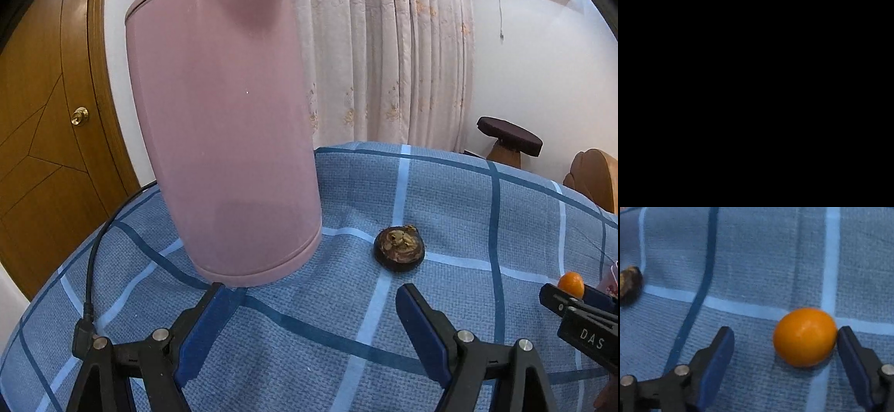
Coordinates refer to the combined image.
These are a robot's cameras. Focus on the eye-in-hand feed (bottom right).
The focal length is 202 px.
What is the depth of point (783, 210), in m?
0.16
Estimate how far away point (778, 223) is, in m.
0.16
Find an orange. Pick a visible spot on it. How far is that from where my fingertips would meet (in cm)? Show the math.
Where the fingertips would meet: pixel (785, 335), depth ≈ 12.9 cm
Orange: pixel (805, 341), depth ≈ 10.5 cm
Ahead = object depth - fingertip depth = 10.5 - 12.9 = -2.4 cm
Right of the fingertips ≈ 1.1 cm
Down from the fingertips ≈ -0.3 cm
Total distance = sqrt(ahead^2 + right^2 + down^2) = sqrt((-2.4)^2 + 1.1^2 + (-0.3)^2) = 2.7 cm
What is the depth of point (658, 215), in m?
0.18
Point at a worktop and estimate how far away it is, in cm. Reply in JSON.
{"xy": [871, 258], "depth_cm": 14.6}
